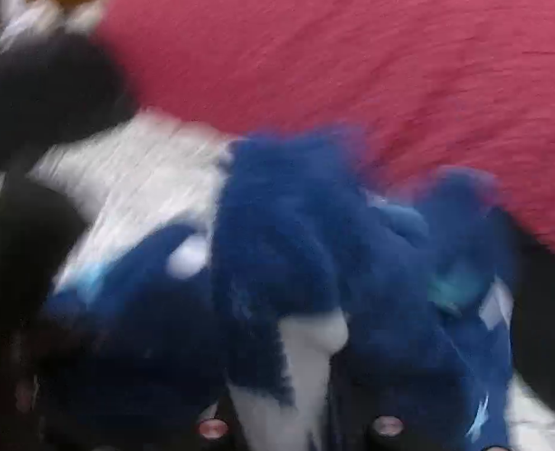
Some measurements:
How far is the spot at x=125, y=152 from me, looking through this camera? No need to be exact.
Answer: 0.60 metres
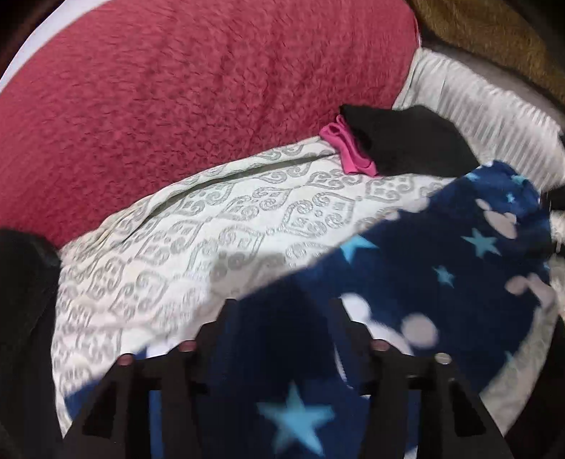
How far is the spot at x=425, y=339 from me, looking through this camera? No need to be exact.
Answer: 0.14 metres
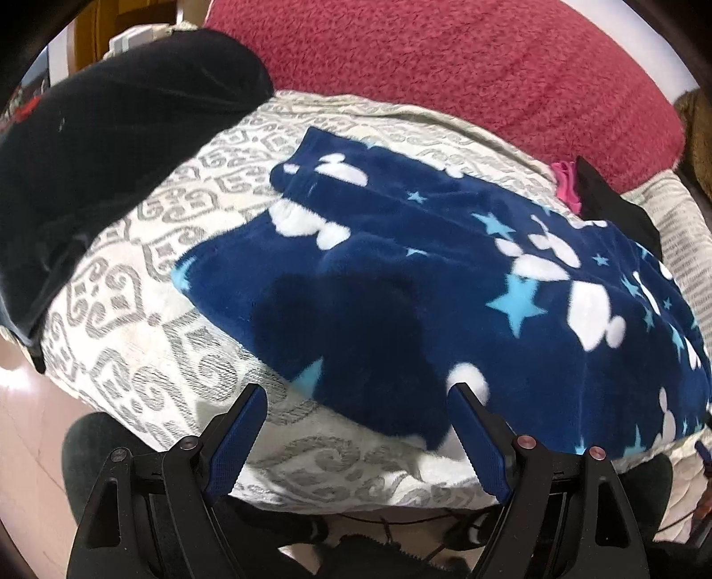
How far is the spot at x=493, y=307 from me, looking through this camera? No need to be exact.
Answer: 0.18 metres
